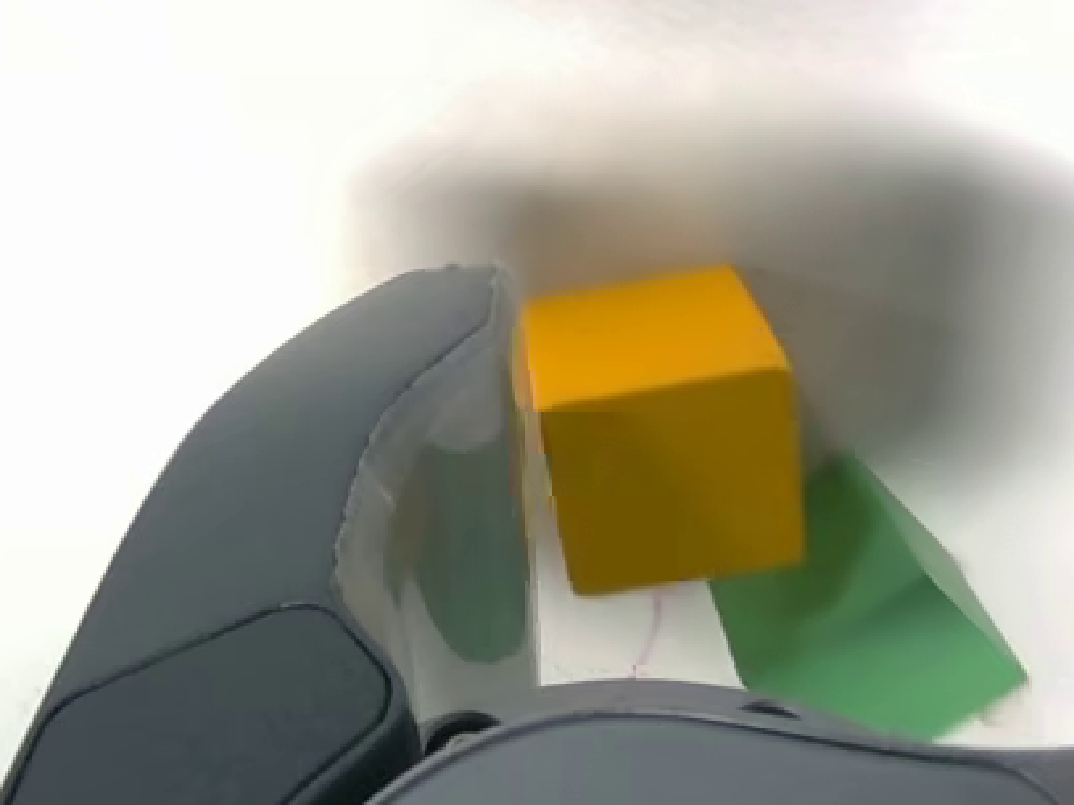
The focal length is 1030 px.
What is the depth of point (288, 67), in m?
0.171
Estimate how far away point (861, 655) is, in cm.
18.5
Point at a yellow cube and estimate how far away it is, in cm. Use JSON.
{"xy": [663, 397], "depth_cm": 15.8}
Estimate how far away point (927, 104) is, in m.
0.179
